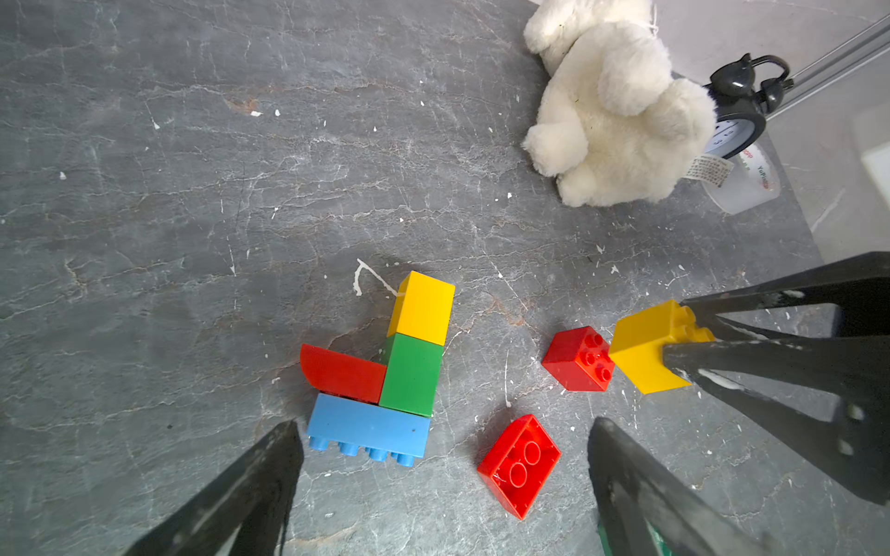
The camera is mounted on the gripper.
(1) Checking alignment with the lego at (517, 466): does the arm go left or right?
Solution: right
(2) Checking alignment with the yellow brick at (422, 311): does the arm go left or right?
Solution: left
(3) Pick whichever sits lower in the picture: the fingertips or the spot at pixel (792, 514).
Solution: The spot at pixel (792, 514).
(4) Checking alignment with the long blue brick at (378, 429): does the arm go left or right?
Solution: left
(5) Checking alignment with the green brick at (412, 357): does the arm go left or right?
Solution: left
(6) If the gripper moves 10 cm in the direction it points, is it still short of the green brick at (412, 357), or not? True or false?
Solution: False.
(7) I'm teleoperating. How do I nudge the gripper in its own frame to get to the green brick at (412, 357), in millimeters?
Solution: left: 19; down: 42; forward: 80
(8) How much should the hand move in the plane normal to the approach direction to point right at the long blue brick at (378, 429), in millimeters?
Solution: left: 35; down: 61
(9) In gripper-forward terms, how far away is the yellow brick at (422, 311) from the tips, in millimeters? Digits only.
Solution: 100
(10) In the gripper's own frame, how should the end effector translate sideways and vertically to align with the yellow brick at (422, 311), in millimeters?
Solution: left: 14; down: 24
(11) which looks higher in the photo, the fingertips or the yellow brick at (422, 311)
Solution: The yellow brick at (422, 311).
